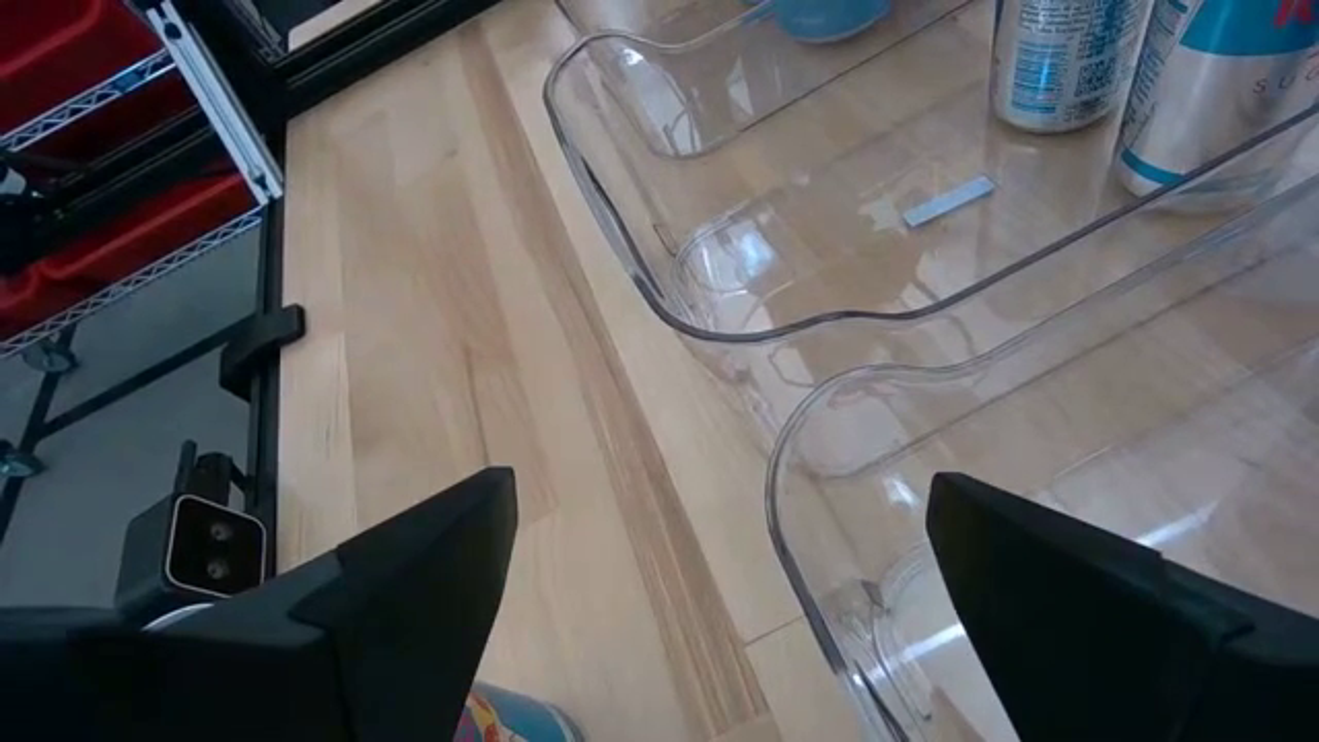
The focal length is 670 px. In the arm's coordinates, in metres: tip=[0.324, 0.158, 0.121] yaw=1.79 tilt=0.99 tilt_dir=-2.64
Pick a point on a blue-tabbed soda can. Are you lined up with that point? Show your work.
Blue-tabbed soda can: pixel (1225, 81)
Going straight down, the gripper lands at: (856, 639)
Gap right in the image ≈ 0.140 m
Gap up in the image ≈ 0.143 m
Image right, in the arm's axes = (cos(yaw), sin(yaw)) = (cos(1.79), sin(1.79)) = (-0.217, 0.976)
Image up, in the arm's axes = (-sin(yaw), cos(yaw)) = (-0.976, -0.217)
Move = gap right * image right + gap up * image up = 0.140 * (-0.217, 0.976) + 0.143 * (-0.976, -0.217) = (-0.170, 0.106) m
Goal = tip + move = (0.324, 0.158) + (-0.170, 0.106) = (0.154, 0.264) m
Length of the move = sqrt((-0.170)^2 + 0.106^2) = 0.200 m
Lined up (within 0.02 m)? 0.200 >= 0.02, so no
